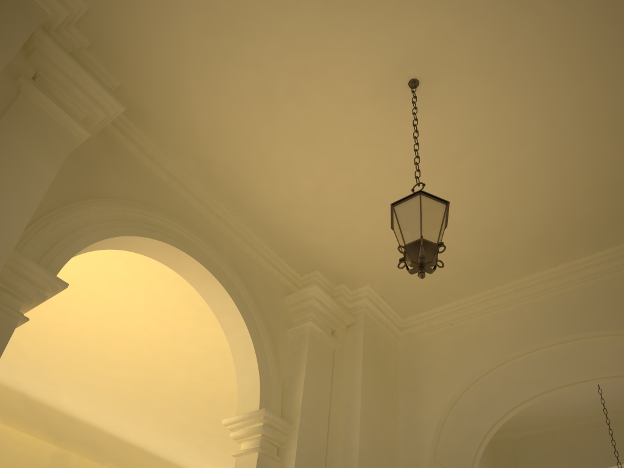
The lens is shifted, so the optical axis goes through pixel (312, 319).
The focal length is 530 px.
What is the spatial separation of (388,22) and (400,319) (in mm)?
4450

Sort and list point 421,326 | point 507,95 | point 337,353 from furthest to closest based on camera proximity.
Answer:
1. point 421,326
2. point 337,353
3. point 507,95

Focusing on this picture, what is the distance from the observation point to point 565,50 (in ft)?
16.1

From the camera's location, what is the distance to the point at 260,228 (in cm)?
708

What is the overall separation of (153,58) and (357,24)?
2.05 metres

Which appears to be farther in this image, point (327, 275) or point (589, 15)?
point (327, 275)

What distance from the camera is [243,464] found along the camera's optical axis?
19.9 feet

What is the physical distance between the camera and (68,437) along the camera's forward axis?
1392cm

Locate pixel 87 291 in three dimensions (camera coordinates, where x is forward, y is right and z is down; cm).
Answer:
(872, -367, -45)

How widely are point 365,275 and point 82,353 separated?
19.7 feet

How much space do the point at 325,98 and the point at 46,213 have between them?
9.66 feet

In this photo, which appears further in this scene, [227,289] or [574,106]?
[227,289]

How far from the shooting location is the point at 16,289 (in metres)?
4.26

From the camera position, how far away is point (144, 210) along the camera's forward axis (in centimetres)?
576

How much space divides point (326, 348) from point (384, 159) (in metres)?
2.64

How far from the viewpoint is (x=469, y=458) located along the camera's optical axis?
7.90 metres

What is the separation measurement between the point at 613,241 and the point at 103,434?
1203 centimetres

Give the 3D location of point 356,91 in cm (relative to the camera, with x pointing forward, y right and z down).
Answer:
(540, 45, -230)

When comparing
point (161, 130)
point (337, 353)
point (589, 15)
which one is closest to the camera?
point (589, 15)

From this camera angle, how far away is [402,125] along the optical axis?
18.6ft

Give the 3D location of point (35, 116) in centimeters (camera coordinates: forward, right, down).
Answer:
(467, -242, -178)

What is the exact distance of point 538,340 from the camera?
6.97 meters

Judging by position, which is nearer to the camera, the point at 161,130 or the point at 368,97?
the point at 368,97
